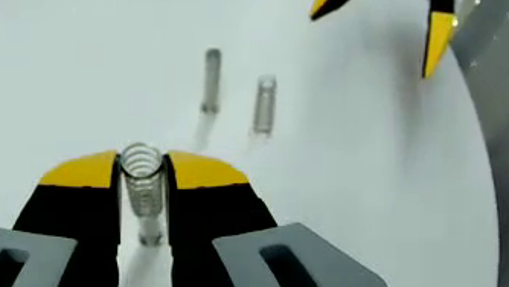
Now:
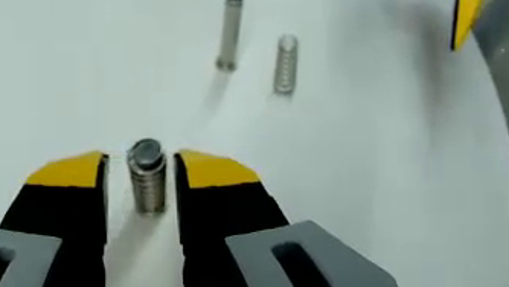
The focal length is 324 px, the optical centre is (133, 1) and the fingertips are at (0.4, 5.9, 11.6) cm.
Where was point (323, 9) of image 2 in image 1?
[300, 39]
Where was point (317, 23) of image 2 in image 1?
[294, 54]
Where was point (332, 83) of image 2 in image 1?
[311, 112]
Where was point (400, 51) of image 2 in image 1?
[377, 73]
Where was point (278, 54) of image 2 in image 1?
[257, 94]
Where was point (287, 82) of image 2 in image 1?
[267, 121]
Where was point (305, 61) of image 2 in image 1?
[283, 97]
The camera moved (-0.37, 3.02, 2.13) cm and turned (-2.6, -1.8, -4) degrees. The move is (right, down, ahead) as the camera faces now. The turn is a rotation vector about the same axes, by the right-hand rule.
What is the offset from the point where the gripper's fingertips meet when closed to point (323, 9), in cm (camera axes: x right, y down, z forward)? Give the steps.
Same point in image 1: (300, 39)
Lens distortion: too large to triangulate
Depth ≈ 27.8 cm
Right of the camera ≈ 18.6 cm
Down from the camera ≈ 0.8 cm
Offset = (right, down, depth) - fingertips = (18.6, 0.8, 27.8) - (0.4, 5.9, 11.6) = (18.2, -5.1, 16.2) cm
Between the fingers? no
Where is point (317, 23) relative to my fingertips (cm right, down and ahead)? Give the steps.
Same point in image 1: (294, 54)
Lens distortion: too large to triangulate
Depth ≈ 26.1 cm
Right of the camera ≈ 16.8 cm
Down from the camera ≈ 2.0 cm
Offset = (right, down, depth) - fingertips = (16.8, 2.0, 26.1) - (0.4, 5.9, 11.6) = (16.4, -3.9, 14.5) cm
Between the fingers? no
